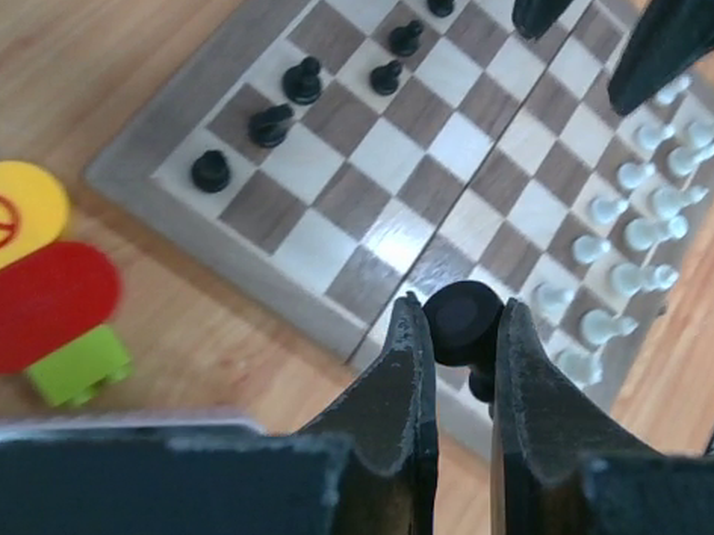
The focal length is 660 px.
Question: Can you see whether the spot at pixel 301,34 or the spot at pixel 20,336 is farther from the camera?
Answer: Farther: the spot at pixel 301,34

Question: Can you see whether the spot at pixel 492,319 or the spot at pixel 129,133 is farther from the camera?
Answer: Farther: the spot at pixel 129,133

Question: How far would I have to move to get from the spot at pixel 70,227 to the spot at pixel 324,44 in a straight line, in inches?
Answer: Close to 5.8in.

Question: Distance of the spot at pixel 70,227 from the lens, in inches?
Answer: Around 12.7in.

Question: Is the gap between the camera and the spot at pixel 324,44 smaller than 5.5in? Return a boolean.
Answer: False

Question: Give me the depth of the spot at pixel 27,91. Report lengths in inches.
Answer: The spot at pixel 27,91 sits about 12.7in away.

